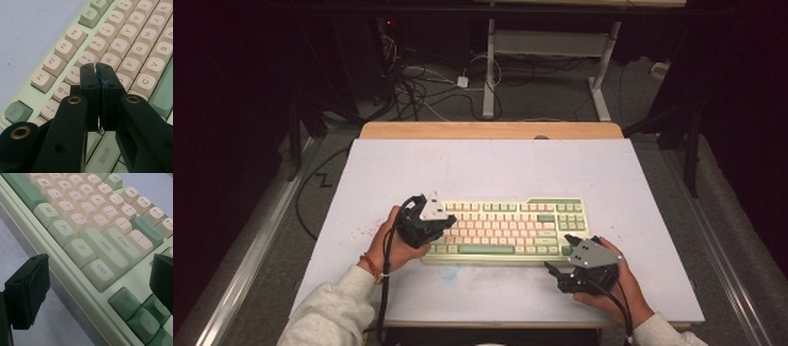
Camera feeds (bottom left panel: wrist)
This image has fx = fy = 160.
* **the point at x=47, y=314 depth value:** 117 millimetres
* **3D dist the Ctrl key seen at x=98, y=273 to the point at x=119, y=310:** 30 millimetres
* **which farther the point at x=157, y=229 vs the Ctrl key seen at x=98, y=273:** the point at x=157, y=229
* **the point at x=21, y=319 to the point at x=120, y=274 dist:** 81 millimetres
